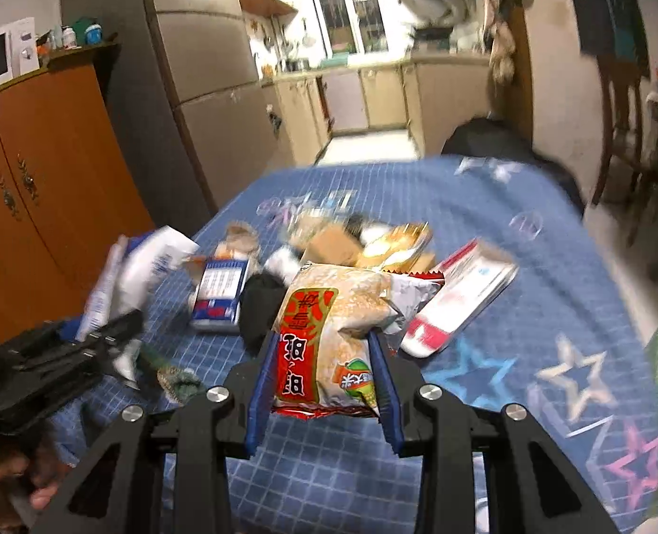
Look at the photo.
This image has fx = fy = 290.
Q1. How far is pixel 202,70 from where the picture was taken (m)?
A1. Estimated at 0.743 metres.

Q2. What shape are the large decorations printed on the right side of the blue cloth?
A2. They are five-pointed stars.

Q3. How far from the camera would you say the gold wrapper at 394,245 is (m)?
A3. Estimated at 0.245 metres.

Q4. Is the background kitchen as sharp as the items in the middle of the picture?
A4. No, the kitchen in the background looks softer and blurrier than the items in the middle.

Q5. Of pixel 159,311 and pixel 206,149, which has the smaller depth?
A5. That's pixel 159,311.

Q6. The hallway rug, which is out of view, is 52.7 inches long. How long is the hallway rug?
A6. 52.7 inches

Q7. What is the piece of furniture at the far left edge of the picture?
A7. An orange-brown wooden cabinet

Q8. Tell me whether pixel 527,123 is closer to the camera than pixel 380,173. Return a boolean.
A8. false

